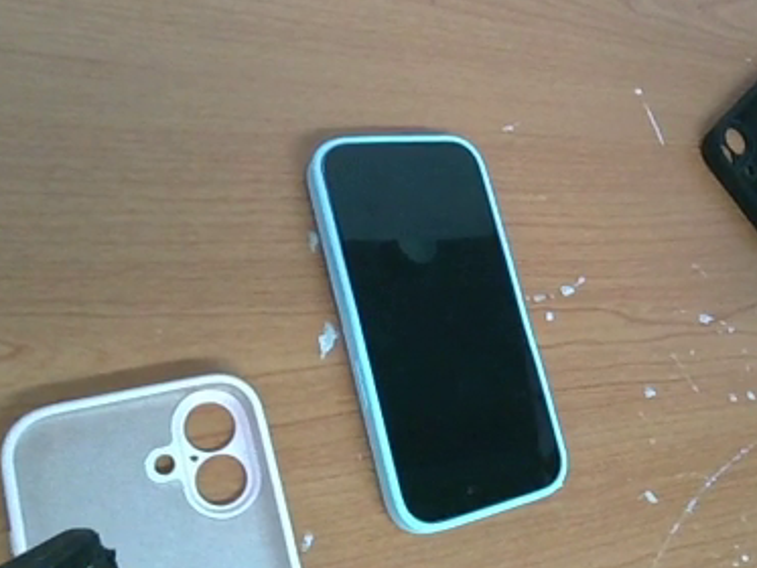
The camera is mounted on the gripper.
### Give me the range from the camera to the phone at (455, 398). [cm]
29.5 cm

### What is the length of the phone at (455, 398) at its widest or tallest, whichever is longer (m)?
0.150 m

